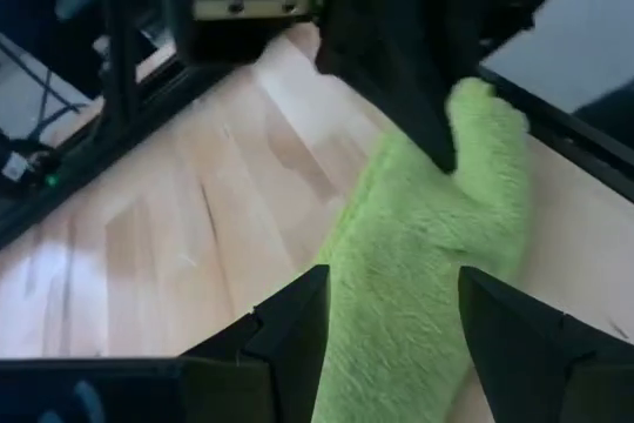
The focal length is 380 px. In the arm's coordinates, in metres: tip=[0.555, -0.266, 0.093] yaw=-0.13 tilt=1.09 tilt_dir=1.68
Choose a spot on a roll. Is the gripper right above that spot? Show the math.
Roll: pixel (417, 259)
Spot straight below the gripper: (430, 328)
Offset right in the picture ≈ 0.000 m
Offset up in the picture ≈ 0.023 m
Picture right, in the arm's axes = (cos(yaw), sin(yaw)) = (cos(-0.13), sin(-0.13)) = (0.992, -0.130)
Picture up, in the arm's axes = (-sin(yaw), cos(yaw)) = (0.130, 0.992)
Move = offset right × picture right + offset up × picture up = 0.000 × (0.992, -0.130) + 0.023 × (0.130, 0.992) = (0.003, 0.023) m
Goal = tip + move = (0.555, -0.266) + (0.003, 0.023) = (0.558, -0.243) m
Distance to move = √(0.003² + 0.023²) = 0.023 m
Lined up (within 0.02 m)? 0.023 ≥ 0.02, so no
